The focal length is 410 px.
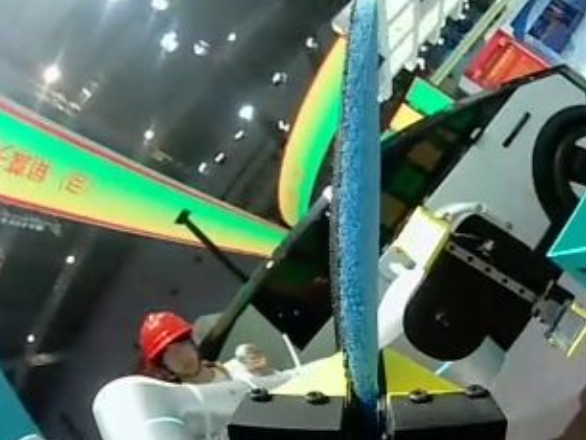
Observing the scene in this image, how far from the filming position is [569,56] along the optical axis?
5048 mm

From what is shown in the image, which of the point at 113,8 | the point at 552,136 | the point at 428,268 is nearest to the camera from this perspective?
the point at 428,268

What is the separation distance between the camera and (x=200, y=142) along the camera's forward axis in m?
6.935

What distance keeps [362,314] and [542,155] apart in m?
2.936

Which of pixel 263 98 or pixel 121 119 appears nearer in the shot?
pixel 121 119

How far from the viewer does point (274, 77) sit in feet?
23.045

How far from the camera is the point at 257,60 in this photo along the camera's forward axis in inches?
260.37

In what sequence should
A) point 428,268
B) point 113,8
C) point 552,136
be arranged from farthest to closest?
point 113,8 > point 552,136 > point 428,268

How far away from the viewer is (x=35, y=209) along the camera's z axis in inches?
205.70

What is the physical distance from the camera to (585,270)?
54.8cm

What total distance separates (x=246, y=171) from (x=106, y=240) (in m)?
2.901

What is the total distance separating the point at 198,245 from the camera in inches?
273.73

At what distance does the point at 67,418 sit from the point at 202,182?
5.274 meters

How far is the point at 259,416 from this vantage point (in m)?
0.085

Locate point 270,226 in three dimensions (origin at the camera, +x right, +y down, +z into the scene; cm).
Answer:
(-40.1, 11.8, 735.4)

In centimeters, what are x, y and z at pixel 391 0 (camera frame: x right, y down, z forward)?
(173.3, -417.9, 676.1)

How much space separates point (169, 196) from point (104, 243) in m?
1.420

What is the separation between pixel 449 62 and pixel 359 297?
300.47 inches

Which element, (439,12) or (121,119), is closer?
(121,119)

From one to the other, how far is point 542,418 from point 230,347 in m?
2.614

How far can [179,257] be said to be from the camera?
6.914 metres

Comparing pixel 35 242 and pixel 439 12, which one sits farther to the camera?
pixel 439 12

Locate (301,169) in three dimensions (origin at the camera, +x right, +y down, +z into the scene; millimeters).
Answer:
(140, -869, 6938)
